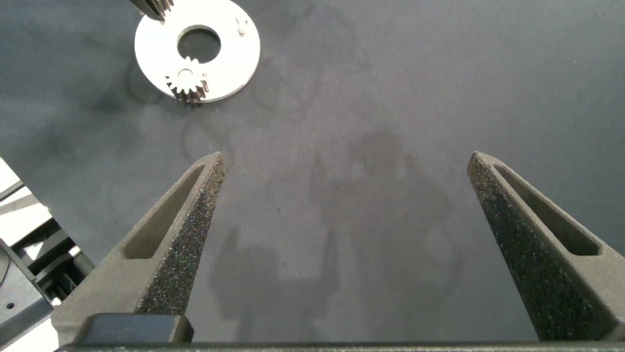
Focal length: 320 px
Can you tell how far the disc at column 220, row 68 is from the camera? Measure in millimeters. approx. 362 millimeters
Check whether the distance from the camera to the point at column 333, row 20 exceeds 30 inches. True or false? false
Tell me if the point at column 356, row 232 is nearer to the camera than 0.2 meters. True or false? false
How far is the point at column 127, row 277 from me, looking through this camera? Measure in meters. approx. 0.073 meters
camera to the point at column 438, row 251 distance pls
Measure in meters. approx. 0.368 meters
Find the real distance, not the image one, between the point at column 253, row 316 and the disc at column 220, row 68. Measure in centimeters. approx. 27.3 centimeters
